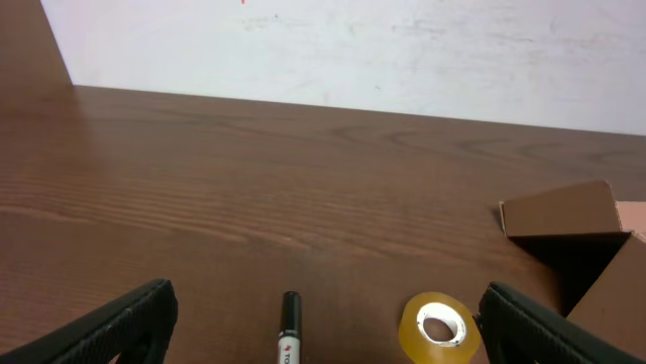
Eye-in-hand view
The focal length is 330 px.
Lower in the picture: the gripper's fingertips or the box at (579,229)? the gripper's fingertips
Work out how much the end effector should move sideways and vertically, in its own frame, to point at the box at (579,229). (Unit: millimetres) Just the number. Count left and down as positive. -196, 70
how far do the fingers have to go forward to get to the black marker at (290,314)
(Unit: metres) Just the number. 0.106
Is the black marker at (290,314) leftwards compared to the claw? yes
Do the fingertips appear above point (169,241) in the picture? no
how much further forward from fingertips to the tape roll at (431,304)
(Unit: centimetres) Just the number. 11.4
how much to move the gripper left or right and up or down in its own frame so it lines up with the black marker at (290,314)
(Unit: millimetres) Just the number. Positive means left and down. 26, 124
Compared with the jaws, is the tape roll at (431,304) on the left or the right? right
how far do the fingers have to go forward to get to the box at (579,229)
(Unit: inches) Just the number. 5.5
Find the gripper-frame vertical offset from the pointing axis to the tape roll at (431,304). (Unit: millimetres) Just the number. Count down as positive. 123
